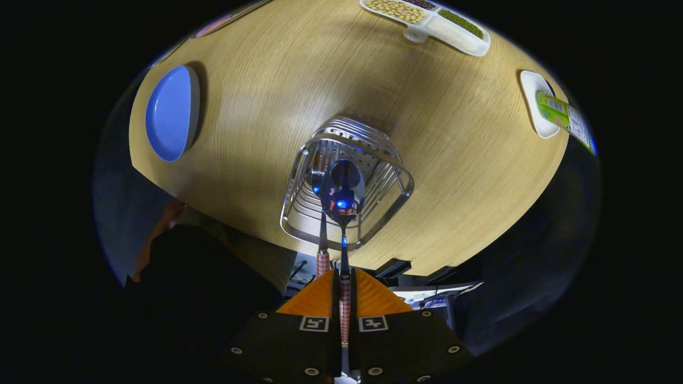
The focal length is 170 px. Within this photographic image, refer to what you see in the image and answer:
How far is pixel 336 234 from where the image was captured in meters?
0.307

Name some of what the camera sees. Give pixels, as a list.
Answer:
- fork [323, 243]
- wire cutlery holder [391, 183]
- small white dish [546, 128]
- green packet [566, 115]
- blue plate [170, 113]
- spoon [342, 189]

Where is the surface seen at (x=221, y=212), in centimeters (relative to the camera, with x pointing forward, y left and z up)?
(30.7, 26.8, -3.3)

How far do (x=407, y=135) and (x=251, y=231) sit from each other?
359mm

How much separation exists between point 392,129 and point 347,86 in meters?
0.073

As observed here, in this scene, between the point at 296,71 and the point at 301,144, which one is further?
the point at 301,144

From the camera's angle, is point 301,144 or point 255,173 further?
point 255,173

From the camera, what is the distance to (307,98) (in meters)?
0.156

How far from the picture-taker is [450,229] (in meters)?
0.274

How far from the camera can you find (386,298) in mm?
88

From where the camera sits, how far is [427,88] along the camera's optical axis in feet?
0.443

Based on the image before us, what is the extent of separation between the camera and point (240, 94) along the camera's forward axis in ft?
0.484

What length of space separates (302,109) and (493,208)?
0.346 metres

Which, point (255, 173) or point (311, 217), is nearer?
point (255, 173)

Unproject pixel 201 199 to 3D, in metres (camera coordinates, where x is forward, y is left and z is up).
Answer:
(0.288, 0.316, -0.001)

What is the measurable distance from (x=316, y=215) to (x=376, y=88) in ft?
0.728

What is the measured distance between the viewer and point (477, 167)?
0.619 feet

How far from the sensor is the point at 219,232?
31.6cm
